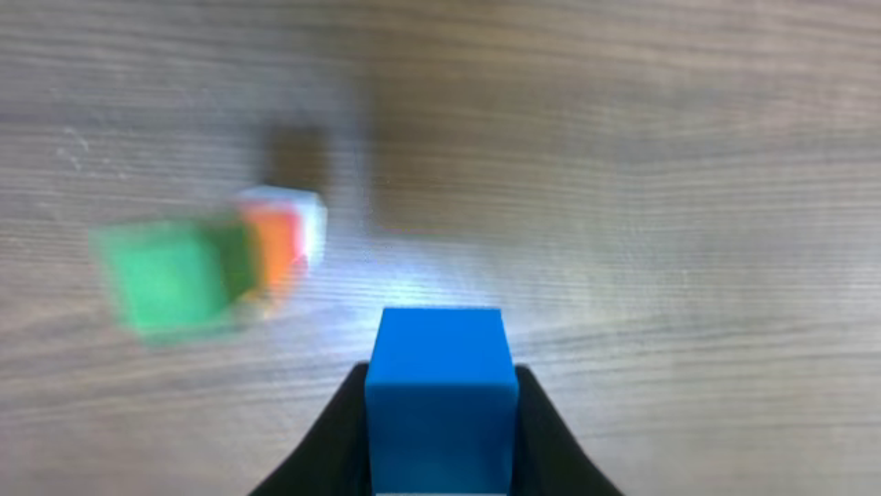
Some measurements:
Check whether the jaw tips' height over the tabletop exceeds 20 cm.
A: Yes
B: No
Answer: B
